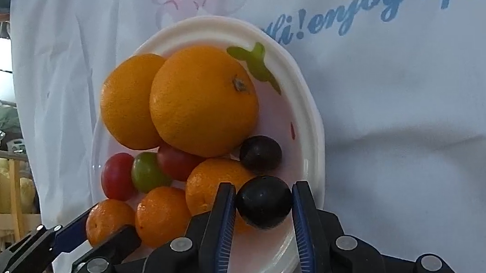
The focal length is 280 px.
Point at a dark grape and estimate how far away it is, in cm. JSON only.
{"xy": [260, 153], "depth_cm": 14.8}
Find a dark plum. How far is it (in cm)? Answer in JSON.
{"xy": [264, 202], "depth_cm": 11.6}
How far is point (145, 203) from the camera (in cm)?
15.7
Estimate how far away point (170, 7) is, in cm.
22.0
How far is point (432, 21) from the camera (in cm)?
11.4
